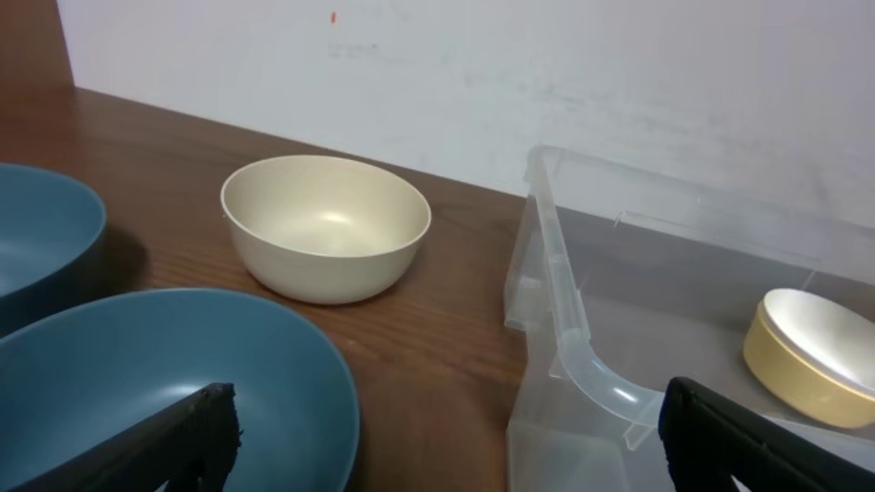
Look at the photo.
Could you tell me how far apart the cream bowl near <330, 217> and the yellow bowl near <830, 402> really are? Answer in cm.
44.5 cm
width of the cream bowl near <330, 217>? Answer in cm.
14.8 cm
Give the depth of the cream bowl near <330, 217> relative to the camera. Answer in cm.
43.9 cm
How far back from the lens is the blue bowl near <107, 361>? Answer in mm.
241 mm
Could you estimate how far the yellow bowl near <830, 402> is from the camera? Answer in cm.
33.5 cm
